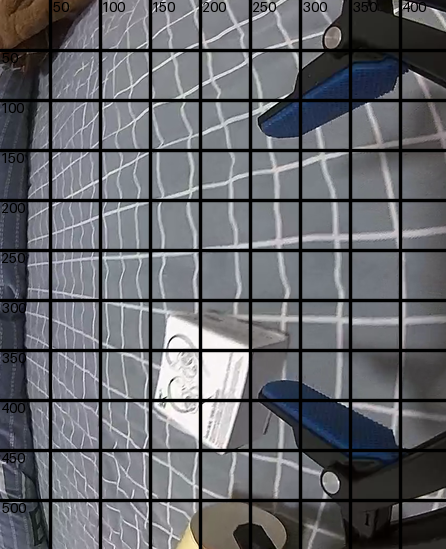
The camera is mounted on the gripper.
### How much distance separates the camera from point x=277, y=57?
19.6 centimetres

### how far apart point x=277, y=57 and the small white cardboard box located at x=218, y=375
21.7 centimetres

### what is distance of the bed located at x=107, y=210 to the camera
34.9 centimetres

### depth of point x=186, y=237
25.6 centimetres

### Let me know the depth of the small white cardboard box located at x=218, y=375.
18.0 centimetres

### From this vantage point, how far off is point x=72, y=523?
47.0 centimetres

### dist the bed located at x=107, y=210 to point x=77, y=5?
48.7 centimetres

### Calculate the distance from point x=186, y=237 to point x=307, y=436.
19.5 centimetres

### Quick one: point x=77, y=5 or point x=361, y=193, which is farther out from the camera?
Point x=77, y=5

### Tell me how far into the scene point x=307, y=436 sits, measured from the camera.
8.6 centimetres

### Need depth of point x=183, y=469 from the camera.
25.2 centimetres

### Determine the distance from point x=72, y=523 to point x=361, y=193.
73.0 centimetres

